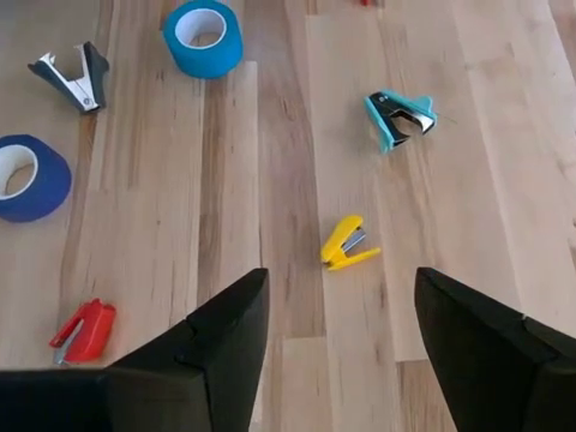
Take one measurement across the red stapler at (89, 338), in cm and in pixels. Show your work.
Real size: about 2.9 cm
Opposite edges: (67, 321), (102, 349)
Size in the image = sqrt((102 - 67)^2 + (349 - 321)^2) = 45 px
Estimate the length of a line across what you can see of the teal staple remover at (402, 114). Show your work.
Real size: about 4.5 cm
Opposite edges: (376, 124), (432, 104)
Size in the image = sqrt((432 - 376)^2 + (124 - 104)^2) = 59 px
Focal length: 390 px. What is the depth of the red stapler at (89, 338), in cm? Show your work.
Depth = focal length * real size / size in the image = 390 * 2.9 / 45 = 25.1 cm
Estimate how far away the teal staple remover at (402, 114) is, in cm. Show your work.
Depth = focal length * real size / size in the image = 390 * 4.5 / 59 = 29.7 cm
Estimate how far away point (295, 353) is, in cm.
25.8
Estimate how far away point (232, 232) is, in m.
0.286
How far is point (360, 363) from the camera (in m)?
0.256
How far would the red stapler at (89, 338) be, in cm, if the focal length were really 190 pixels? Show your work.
Depth = focal length * real size / size in the image = 190 * 2.9 / 45 = 12.2 cm
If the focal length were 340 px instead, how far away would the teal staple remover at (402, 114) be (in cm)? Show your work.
Depth = focal length * real size / size in the image = 340 * 4.5 / 59 = 25.9 cm
